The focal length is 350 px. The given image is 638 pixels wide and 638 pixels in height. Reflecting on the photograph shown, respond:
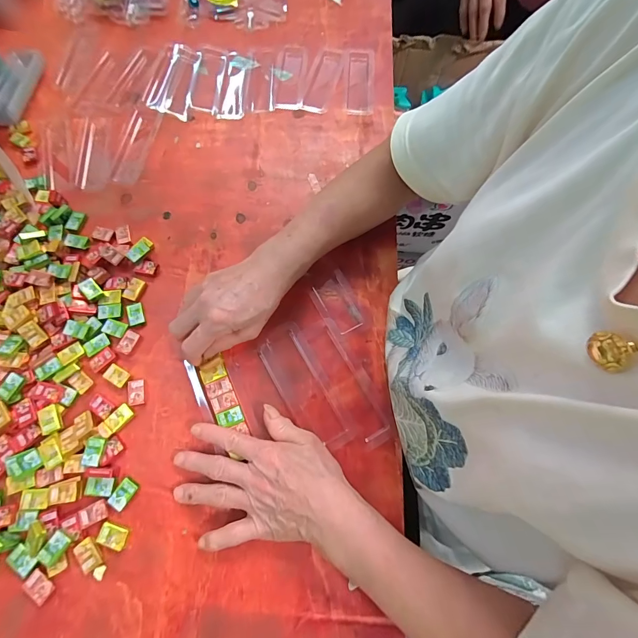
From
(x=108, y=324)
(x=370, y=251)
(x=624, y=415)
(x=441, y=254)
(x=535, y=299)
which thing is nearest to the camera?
(x=624, y=415)

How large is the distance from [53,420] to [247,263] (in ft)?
0.811

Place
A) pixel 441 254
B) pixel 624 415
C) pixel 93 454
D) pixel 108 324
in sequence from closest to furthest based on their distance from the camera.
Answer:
pixel 624 415 < pixel 441 254 < pixel 93 454 < pixel 108 324

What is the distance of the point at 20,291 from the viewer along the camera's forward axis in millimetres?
369

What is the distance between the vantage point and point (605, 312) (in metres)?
0.178

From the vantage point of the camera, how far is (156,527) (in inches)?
13.18

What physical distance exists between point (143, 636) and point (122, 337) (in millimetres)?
268

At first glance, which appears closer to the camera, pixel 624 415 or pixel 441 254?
pixel 624 415

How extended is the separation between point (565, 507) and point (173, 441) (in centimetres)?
32.2

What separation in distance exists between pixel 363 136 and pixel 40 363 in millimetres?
490

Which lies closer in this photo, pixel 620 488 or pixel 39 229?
pixel 620 488

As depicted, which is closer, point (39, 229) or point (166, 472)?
point (166, 472)

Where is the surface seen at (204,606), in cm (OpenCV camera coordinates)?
(-10.1, 25.0, 31.6)

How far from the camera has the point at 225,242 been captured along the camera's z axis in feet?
1.402

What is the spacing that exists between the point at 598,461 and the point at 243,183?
0.439 meters

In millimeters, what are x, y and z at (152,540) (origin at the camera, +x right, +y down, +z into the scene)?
(-156, 205, 331)

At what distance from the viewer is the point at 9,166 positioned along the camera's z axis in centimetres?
39.7

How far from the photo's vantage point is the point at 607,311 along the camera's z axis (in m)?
0.177

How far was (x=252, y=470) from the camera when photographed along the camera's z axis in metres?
0.326

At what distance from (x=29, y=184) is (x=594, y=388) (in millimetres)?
606

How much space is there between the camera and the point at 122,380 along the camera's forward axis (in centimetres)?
36.3

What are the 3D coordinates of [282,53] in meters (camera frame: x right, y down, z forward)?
(-0.059, -0.425, 0.534)

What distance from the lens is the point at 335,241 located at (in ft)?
1.241
